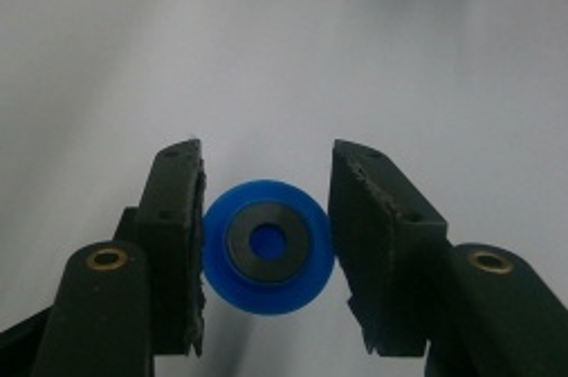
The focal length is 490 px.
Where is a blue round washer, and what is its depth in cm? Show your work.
Location: (266, 297)
Endpoints: (269, 180), (269, 313)
Span in the image = 313 − 180 = 133 px
Physical span ≈ 2.4 cm
Depth = focal length × physical span / span in the image = 490 × 2.4 / 133 = 8.8 cm
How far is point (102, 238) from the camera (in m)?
0.141
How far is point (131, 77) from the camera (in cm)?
17.1
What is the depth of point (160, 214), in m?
0.077
